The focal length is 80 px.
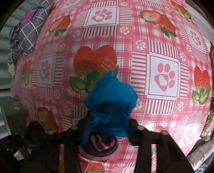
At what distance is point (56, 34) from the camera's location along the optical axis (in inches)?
5.32

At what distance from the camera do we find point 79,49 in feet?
0.420

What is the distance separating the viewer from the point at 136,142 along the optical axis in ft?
0.212

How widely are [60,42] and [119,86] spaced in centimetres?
15.7

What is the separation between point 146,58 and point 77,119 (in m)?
0.160

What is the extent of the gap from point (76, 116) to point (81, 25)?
0.613ft

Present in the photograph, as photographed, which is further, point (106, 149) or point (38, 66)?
point (38, 66)

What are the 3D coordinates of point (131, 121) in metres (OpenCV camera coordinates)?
(0.027, 0.037, 0.089)

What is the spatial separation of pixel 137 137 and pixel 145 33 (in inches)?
6.22

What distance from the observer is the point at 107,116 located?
0.097m

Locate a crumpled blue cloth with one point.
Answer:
(111, 101)

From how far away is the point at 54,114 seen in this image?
5.78 inches

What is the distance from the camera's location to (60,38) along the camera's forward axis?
134 mm

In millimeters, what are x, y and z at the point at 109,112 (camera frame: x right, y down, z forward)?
(2, 26, 98)

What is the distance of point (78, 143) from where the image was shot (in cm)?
6.3

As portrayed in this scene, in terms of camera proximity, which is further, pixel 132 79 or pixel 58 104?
pixel 58 104

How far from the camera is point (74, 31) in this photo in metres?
0.128

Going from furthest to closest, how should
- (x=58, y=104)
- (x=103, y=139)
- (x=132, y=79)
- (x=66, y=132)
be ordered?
(x=58, y=104) > (x=132, y=79) > (x=103, y=139) > (x=66, y=132)
